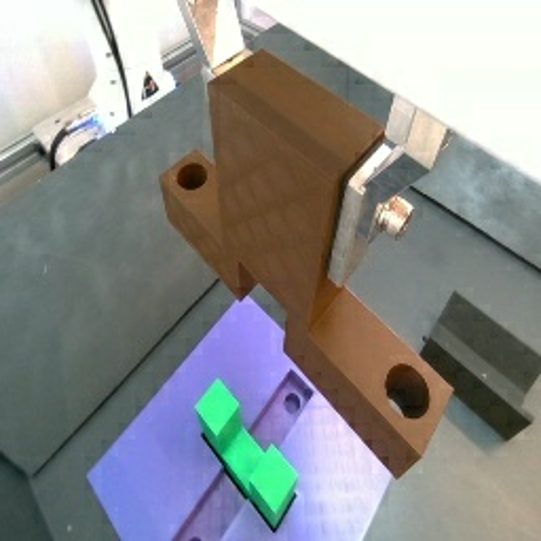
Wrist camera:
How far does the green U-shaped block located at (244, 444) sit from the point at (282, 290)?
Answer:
21.1 cm
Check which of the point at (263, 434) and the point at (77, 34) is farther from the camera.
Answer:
The point at (77, 34)
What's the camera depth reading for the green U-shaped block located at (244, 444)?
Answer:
33.4 cm
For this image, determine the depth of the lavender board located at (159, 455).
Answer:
33.9 cm
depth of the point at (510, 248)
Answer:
52.2 cm
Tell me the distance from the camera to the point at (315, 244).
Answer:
13.0 cm
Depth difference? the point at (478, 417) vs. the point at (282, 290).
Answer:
23.9 cm
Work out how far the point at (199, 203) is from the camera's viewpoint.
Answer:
20.9 cm
